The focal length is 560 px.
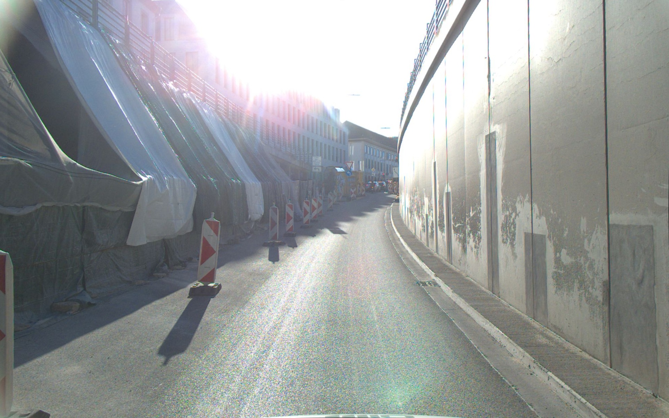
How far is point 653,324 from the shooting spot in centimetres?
443

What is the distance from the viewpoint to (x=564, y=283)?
617cm

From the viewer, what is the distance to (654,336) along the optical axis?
441cm

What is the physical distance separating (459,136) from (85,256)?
7.35 metres

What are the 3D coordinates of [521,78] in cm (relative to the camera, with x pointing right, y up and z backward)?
(239, 160, -743)

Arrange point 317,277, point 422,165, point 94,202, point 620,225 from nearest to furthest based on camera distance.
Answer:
point 620,225 < point 94,202 < point 317,277 < point 422,165

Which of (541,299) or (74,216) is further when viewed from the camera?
(74,216)

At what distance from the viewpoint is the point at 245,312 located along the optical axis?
312 inches

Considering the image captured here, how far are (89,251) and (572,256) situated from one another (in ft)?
23.1

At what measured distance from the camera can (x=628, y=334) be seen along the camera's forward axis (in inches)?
190

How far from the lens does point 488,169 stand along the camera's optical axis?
30.5ft

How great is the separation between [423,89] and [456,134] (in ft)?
18.8

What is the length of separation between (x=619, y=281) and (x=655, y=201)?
88cm

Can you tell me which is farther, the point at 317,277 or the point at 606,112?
the point at 317,277

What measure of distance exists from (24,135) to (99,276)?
109 inches

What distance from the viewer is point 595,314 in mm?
5429

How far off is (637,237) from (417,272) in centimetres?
762

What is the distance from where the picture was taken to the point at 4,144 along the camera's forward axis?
6.79m

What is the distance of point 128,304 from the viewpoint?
8.34m

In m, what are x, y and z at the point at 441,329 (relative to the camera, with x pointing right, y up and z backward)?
(1.27, -1.46, -7.00)

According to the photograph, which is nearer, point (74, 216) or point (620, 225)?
point (620, 225)

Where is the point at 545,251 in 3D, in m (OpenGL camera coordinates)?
(2.44, -0.52, -6.69)

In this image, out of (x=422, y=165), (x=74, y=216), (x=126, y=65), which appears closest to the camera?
(x=74, y=216)
